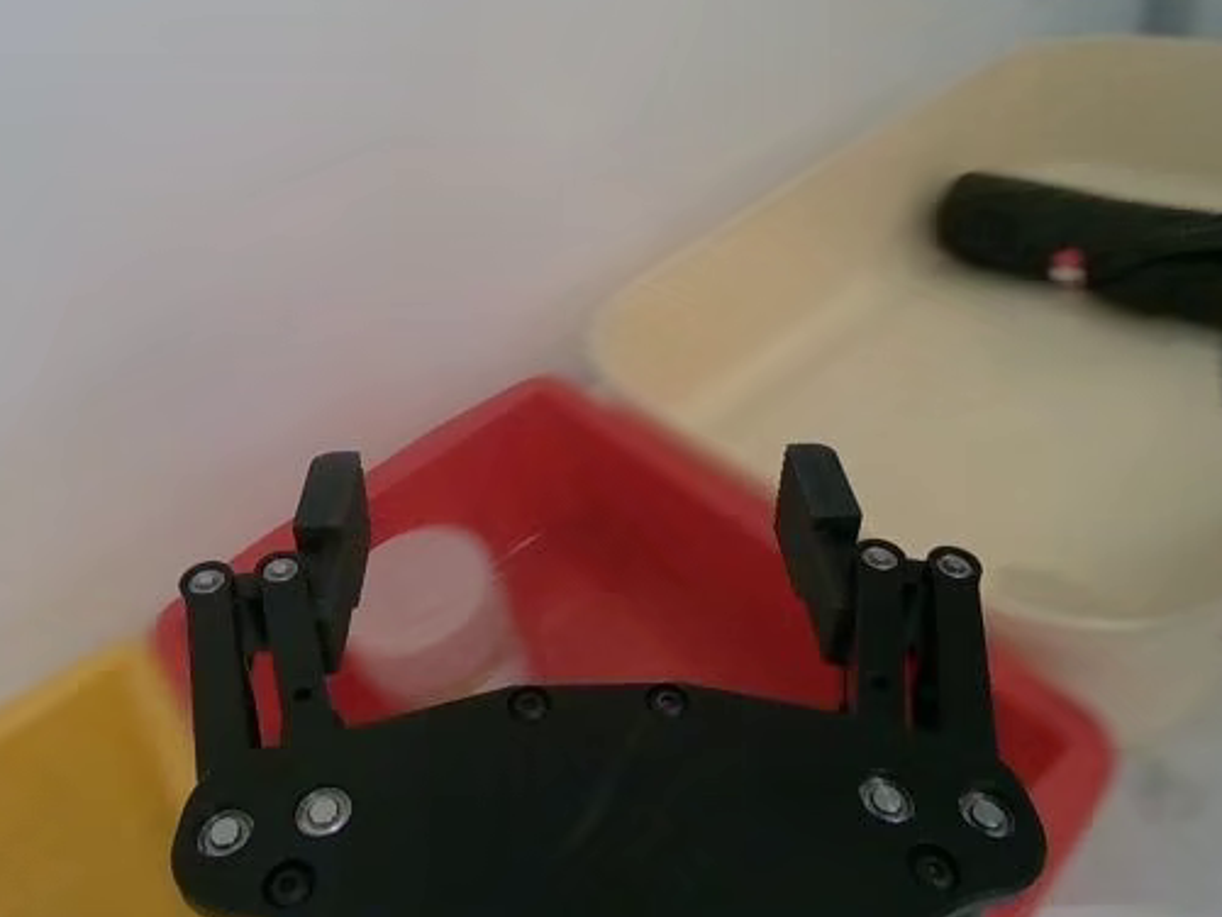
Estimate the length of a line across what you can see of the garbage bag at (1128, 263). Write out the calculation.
True size: about 5.4 cm
Opposite edges: (1122, 311), (1136, 202)
Size in the image = sqrt((1136 - 1122)^2 + (311 - 202)^2) = 110 px
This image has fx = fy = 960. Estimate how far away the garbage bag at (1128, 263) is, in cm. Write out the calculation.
Depth = focal length * true size / size in the image = 960 * 5.4 / 110 = 47.1 cm
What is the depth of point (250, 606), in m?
0.149
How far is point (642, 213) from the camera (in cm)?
49.2
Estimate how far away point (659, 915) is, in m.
0.094
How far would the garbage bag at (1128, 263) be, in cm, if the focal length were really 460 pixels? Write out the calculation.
Depth = focal length * true size / size in the image = 460 * 5.4 / 110 = 22.6 cm
